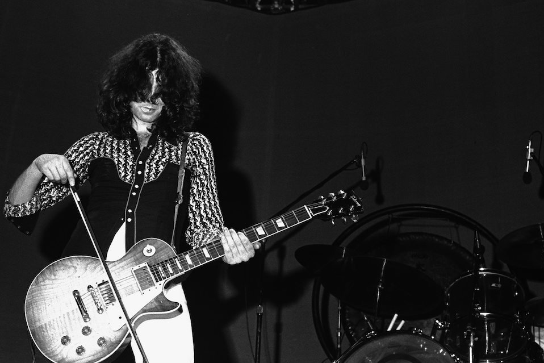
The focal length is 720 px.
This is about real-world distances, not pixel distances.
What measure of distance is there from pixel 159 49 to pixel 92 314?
1198 mm

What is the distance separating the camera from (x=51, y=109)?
4789 millimetres

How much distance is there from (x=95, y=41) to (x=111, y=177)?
2394mm

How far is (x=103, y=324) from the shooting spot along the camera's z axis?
2529mm

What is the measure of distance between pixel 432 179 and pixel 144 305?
2955 mm

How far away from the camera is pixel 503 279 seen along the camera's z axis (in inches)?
158

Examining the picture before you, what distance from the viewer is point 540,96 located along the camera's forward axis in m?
4.91

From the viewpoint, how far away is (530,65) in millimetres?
5013

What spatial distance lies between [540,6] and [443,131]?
1122 millimetres

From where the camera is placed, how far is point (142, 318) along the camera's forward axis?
2552 millimetres

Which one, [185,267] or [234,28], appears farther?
[234,28]

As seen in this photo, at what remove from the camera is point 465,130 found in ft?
16.5

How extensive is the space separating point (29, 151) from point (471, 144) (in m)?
2.96

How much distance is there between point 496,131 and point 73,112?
9.42 feet

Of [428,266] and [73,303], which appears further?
[428,266]

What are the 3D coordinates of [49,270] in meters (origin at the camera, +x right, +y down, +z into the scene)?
(-0.80, 0.32, 2.62)

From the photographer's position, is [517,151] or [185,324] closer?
[185,324]

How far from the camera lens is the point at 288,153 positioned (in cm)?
530

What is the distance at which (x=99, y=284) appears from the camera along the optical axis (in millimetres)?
2585

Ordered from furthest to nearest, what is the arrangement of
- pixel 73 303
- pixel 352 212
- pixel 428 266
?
pixel 428 266 → pixel 352 212 → pixel 73 303

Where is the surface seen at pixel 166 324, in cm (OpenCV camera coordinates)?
(-37, 51, 256)

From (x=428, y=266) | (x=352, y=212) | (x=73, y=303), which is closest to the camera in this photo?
(x=73, y=303)

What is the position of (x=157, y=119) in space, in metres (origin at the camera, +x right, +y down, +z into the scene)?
(-0.48, -0.26, 3.04)
